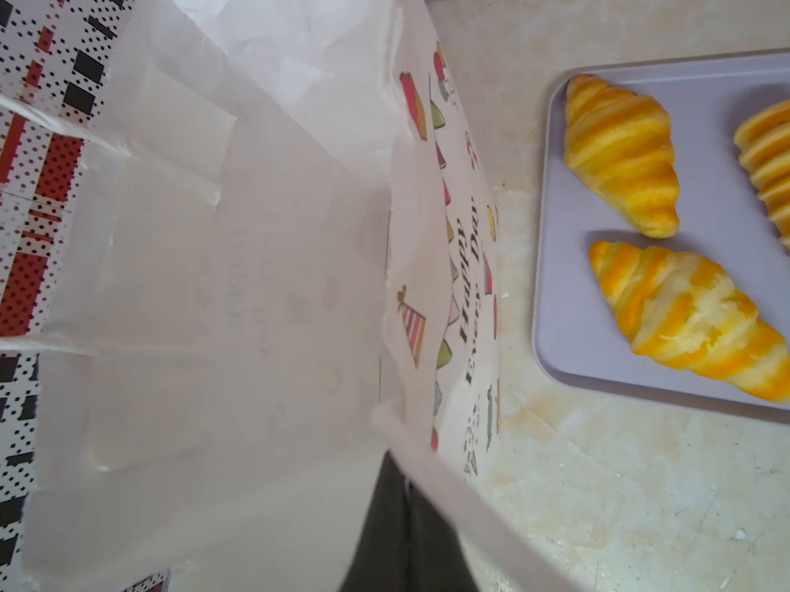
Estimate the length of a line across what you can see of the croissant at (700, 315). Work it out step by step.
Physical span: about 7.3 cm
Edge pixels: (682, 369), (718, 266)
Span in the image = sqrt((718 - 682)^2 + (369 - 266)^2) = 109 px
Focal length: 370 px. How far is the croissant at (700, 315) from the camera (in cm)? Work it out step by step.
Depth = focal length * physical span / span in the image = 370 * 7.3 / 109 = 24.8 cm
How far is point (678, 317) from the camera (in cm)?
25.5
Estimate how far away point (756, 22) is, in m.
0.323
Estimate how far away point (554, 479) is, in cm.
30.0
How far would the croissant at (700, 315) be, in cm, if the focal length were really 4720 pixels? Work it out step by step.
Depth = focal length * physical span / span in the image = 4720 * 7.3 / 109 = 316.1 cm
